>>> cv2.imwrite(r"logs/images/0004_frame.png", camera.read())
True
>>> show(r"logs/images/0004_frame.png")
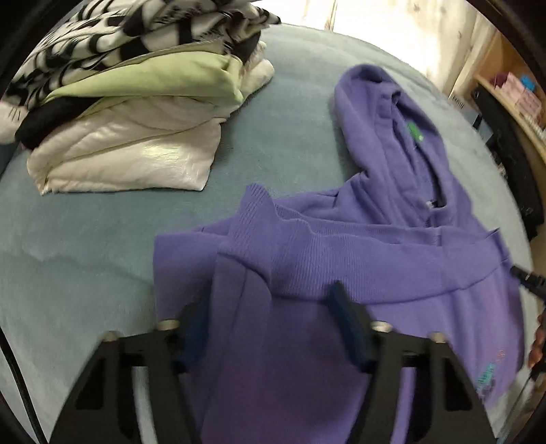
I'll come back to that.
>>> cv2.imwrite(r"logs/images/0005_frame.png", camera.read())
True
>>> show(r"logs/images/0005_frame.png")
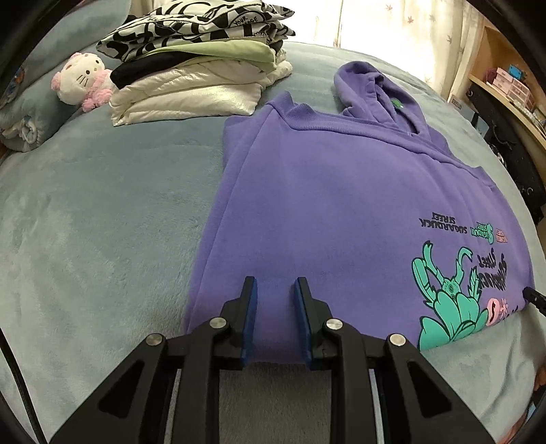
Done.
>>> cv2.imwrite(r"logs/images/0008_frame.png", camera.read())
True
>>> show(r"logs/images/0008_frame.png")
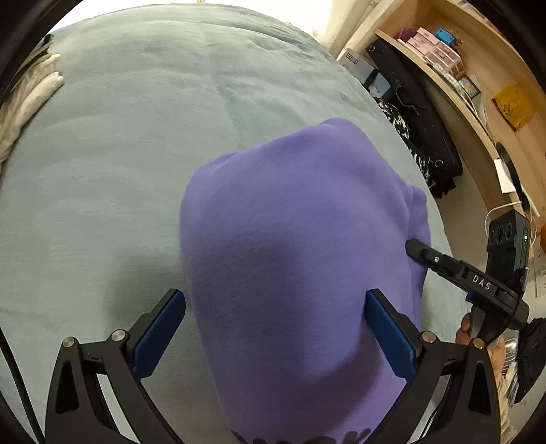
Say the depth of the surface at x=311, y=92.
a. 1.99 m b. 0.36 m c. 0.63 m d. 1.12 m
b. 0.36 m

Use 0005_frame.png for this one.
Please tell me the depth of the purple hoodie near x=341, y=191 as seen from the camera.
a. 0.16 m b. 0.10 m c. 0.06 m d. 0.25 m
a. 0.16 m

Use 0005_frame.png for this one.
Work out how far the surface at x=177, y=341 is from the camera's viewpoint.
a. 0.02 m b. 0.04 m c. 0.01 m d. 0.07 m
d. 0.07 m

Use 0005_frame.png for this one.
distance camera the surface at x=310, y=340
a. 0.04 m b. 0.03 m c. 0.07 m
c. 0.07 m

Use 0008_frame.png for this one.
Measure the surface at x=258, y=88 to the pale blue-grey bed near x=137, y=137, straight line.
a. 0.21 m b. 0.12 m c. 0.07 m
a. 0.21 m

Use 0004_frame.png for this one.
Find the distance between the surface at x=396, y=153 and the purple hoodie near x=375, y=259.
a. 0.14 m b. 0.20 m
a. 0.14 m

